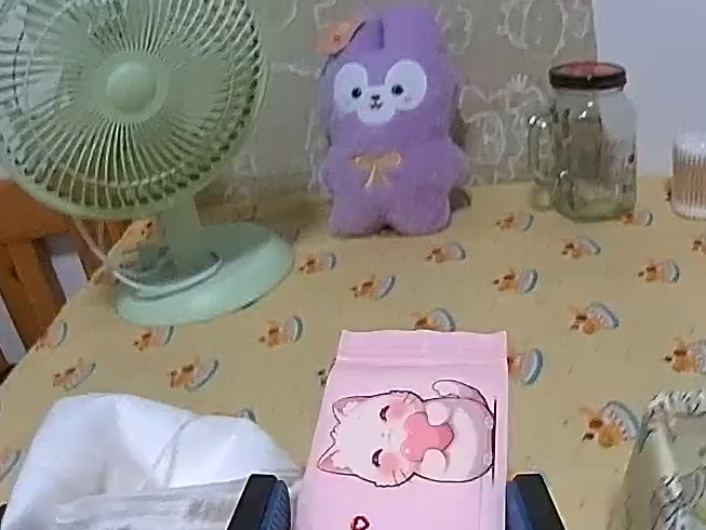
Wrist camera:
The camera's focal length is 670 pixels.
Which half of the frame is the worse place to drop a tool that must not touch the green fan, right or left? -> Left.
Would panning the wrist camera slightly right bring the green fan nearer the image centre? -> No.
Suppose you list the objects from nearest to farthest relative to the camera. Is the green fan listed later than the purple plush? -> No.
